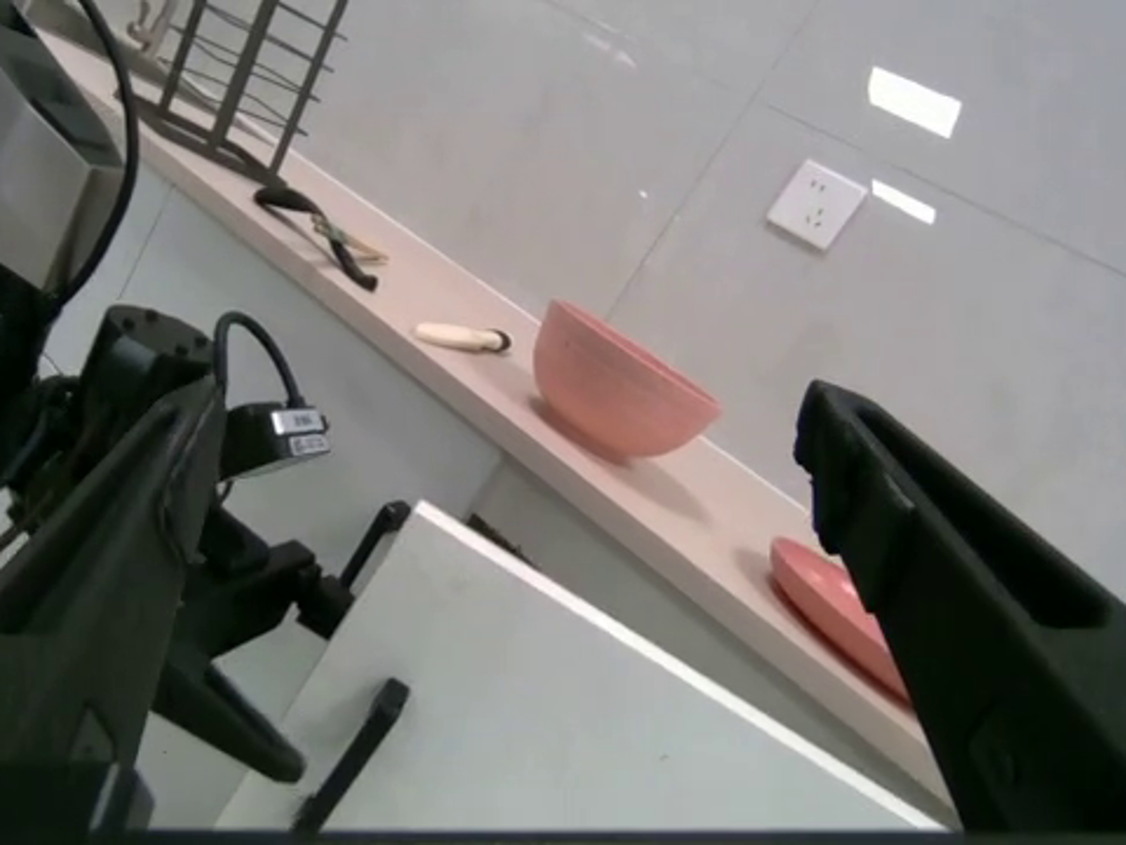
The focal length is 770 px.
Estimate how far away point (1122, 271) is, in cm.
78.4
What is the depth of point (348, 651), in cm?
36.1
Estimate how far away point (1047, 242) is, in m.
0.816
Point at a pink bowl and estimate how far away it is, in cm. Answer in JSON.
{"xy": [636, 409], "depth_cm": 48.6}
